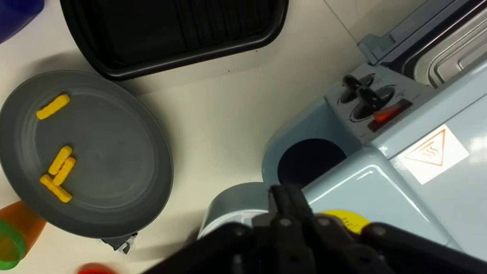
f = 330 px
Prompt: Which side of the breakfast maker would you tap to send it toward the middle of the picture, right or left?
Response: right

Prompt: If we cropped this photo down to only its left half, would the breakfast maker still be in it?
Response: no

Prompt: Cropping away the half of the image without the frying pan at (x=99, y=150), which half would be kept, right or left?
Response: left

